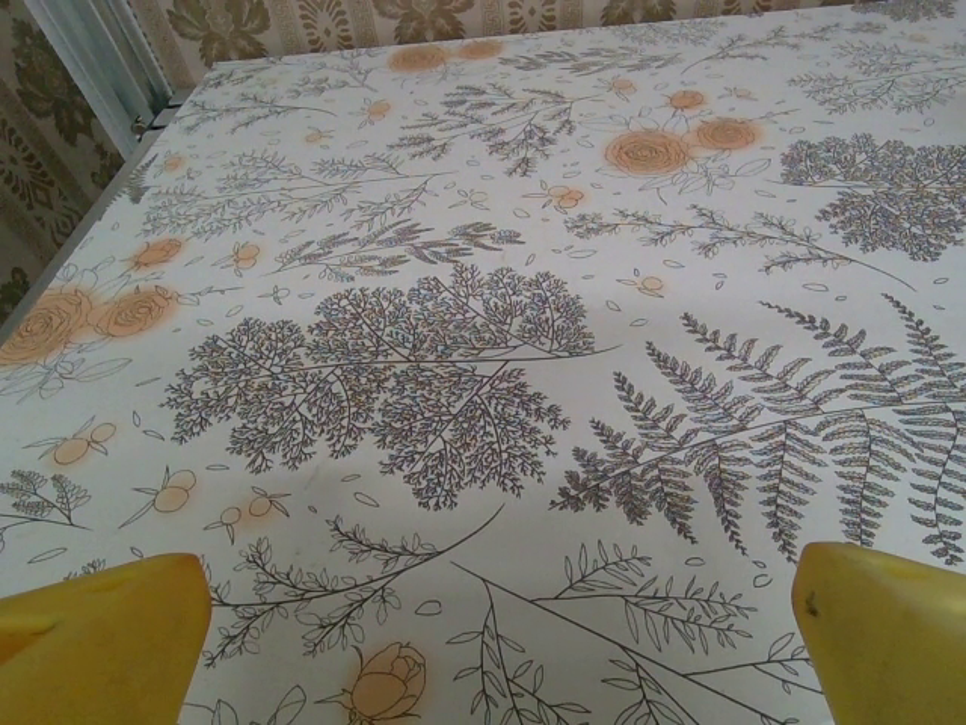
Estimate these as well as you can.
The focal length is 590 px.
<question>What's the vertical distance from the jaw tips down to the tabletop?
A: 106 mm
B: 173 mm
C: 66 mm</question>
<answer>C</answer>
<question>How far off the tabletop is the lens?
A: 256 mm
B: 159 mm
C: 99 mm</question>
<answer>B</answer>
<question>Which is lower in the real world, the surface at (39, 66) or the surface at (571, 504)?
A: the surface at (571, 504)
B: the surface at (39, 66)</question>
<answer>A</answer>
